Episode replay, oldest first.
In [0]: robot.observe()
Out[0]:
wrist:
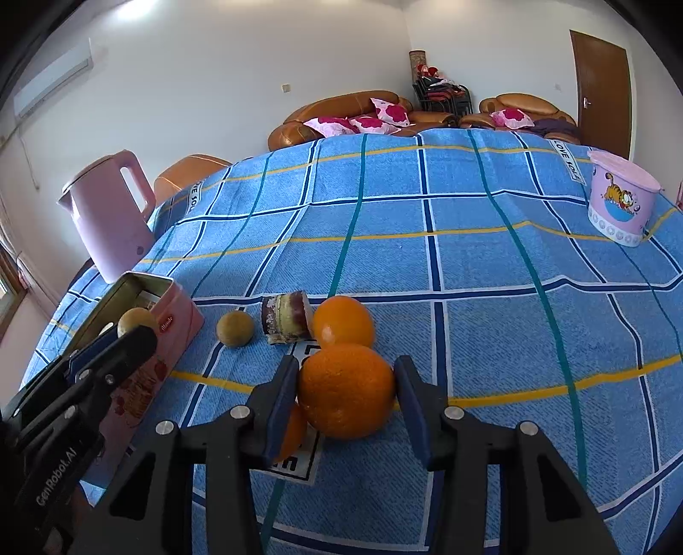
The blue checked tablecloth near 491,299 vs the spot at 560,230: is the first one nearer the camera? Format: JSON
{"answer": true}
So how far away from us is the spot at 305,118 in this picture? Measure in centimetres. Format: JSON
{"answer_cm": 207.6}
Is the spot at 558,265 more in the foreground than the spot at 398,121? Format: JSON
{"answer": true}
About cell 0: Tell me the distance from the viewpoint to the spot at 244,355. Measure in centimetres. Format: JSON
{"answer_cm": 17.3}
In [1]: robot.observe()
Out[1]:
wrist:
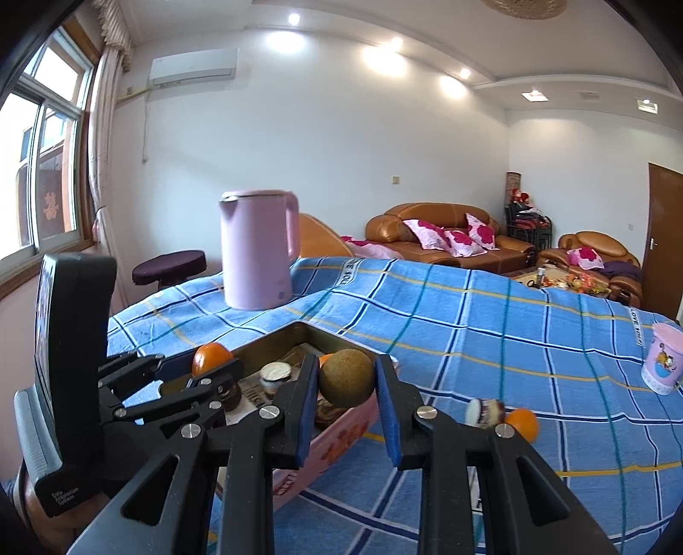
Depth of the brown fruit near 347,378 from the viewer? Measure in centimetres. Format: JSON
{"answer_cm": 10.8}
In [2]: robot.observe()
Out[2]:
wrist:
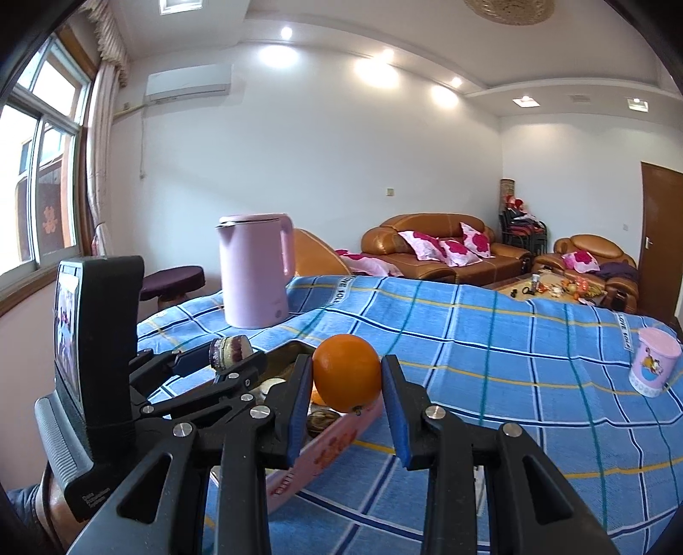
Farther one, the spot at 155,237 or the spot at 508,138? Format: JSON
{"answer": "spot at 508,138"}
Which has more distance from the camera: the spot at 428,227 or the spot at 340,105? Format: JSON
{"answer": "spot at 428,227"}
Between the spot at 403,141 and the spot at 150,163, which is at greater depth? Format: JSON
{"answer": "spot at 403,141"}
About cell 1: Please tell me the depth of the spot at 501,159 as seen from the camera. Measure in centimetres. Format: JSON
{"answer_cm": 334.2}
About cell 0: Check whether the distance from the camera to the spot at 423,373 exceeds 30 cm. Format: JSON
{"answer": false}
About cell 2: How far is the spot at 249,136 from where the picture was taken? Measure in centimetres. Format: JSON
{"answer_cm": 194.3}
